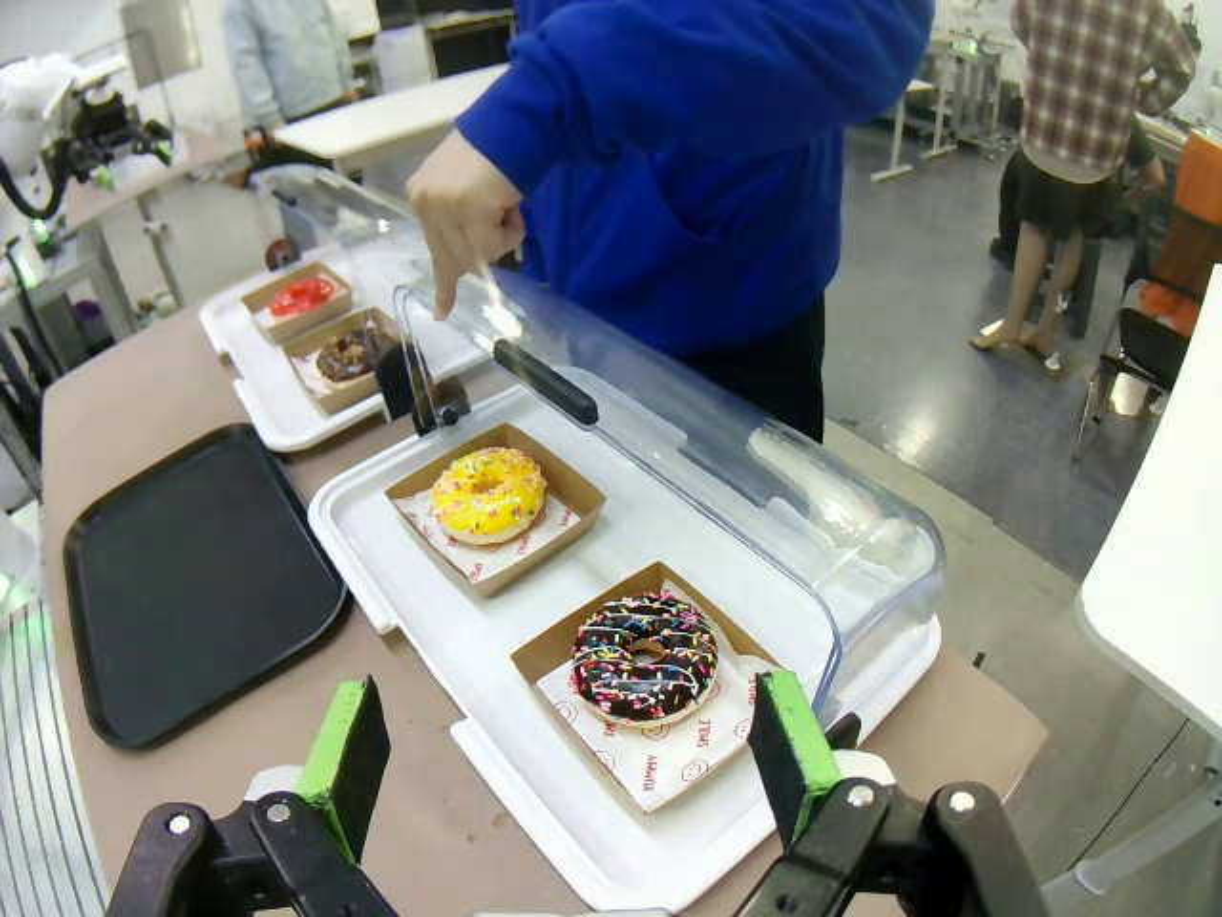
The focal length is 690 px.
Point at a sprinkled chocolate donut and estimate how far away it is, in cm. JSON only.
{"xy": [659, 688], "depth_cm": 40.6}
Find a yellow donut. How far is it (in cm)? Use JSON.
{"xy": [489, 491], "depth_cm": 54.8}
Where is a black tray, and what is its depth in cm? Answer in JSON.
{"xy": [201, 577], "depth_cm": 54.1}
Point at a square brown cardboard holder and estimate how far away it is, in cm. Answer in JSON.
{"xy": [569, 488], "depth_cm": 56.6}
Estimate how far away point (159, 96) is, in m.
3.221
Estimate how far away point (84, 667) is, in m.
0.460
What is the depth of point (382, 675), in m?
0.470
